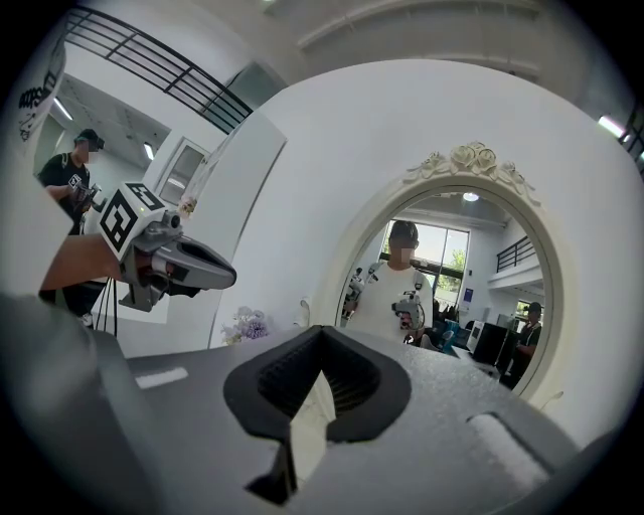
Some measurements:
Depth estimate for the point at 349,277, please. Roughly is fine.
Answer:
0.33 metres
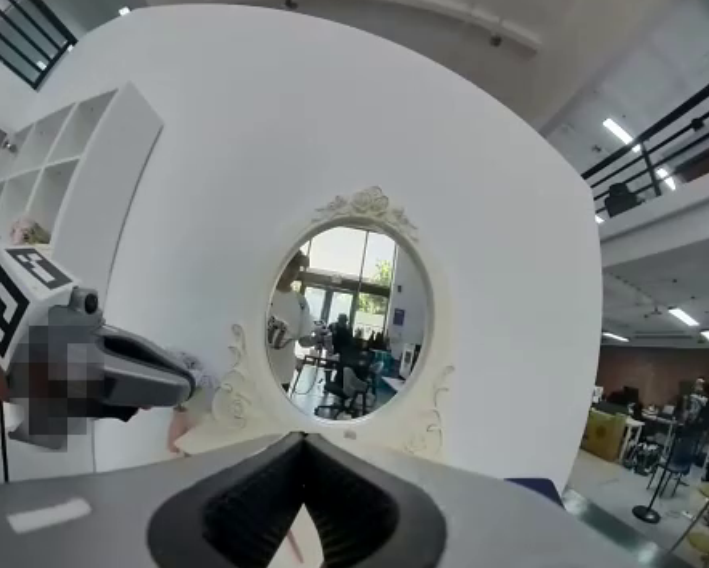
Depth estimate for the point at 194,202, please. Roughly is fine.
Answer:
0.64 metres
